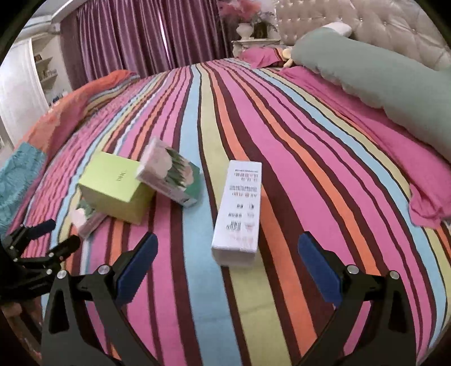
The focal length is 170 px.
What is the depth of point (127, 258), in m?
0.074
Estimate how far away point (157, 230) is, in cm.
17.1
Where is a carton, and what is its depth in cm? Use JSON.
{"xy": [235, 236], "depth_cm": 10.8}
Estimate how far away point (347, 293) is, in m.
0.048
